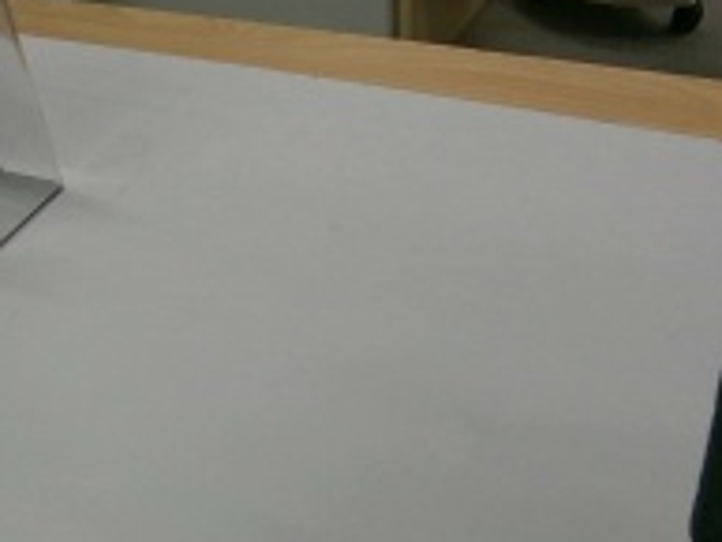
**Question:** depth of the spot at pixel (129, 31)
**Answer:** 56.2 cm or so.

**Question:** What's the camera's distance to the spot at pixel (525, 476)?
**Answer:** The depth is 25.2 cm.

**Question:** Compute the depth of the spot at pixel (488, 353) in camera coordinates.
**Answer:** That's 29.3 cm.

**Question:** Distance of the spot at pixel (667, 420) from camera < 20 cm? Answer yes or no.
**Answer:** no

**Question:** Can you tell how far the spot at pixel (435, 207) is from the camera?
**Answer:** 36.0 cm from the camera.

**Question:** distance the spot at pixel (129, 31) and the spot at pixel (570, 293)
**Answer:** Around 38.5 cm.

